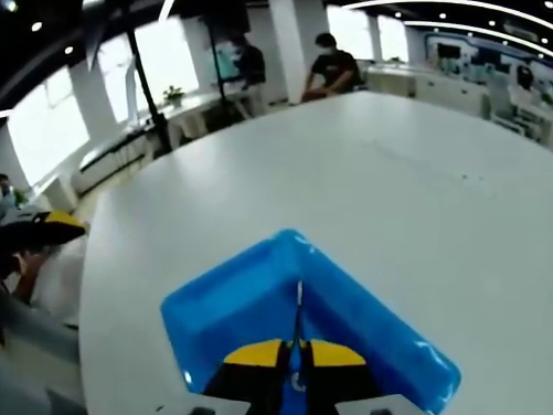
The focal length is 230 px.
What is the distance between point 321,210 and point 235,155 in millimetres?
298

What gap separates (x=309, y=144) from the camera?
48.5 cm

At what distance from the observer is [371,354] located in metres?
0.13

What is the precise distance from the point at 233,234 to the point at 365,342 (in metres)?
0.20

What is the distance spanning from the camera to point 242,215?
1.030 feet

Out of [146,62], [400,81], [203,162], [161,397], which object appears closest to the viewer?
[161,397]

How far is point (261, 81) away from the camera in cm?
219.6

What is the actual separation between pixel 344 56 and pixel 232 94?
1.15 metres

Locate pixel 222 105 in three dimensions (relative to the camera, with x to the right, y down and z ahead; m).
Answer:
(-0.451, -0.844, 1.763)

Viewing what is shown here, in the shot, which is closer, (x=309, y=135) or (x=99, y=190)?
(x=309, y=135)

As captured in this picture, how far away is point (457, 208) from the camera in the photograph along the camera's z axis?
240 mm

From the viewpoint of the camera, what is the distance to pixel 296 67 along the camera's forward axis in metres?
3.55

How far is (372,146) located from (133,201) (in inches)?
20.52

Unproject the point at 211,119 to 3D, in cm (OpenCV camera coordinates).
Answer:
(-76.0, -102.3, 250.9)

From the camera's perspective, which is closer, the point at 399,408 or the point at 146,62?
the point at 399,408

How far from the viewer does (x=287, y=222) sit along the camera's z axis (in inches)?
11.14

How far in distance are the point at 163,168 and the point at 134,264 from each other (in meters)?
0.37

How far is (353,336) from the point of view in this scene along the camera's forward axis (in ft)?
0.47

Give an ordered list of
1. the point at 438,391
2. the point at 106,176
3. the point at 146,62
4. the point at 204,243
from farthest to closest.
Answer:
the point at 106,176 > the point at 146,62 > the point at 204,243 > the point at 438,391

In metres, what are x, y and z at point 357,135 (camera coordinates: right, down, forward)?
(0.179, -0.167, 0.490)

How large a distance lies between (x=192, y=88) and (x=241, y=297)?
431.5cm

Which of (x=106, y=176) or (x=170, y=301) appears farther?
(x=106, y=176)

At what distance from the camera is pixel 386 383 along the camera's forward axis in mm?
110
